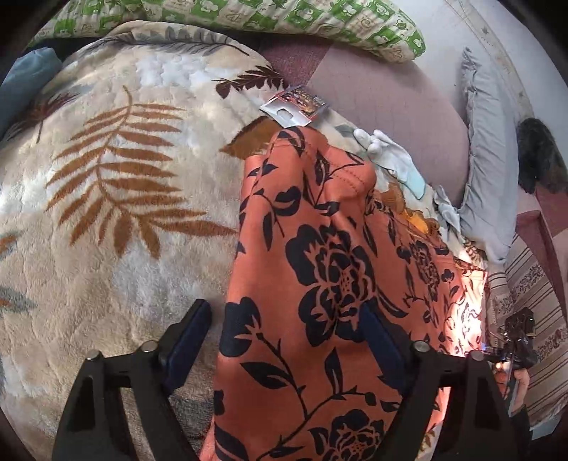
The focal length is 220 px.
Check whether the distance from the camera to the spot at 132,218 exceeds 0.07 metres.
yes
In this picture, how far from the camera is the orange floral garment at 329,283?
12 centimetres
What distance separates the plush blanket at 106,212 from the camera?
10 centimetres
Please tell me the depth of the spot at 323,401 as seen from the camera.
10 centimetres
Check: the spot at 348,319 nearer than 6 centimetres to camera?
no
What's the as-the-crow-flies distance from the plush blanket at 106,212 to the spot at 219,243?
8 centimetres
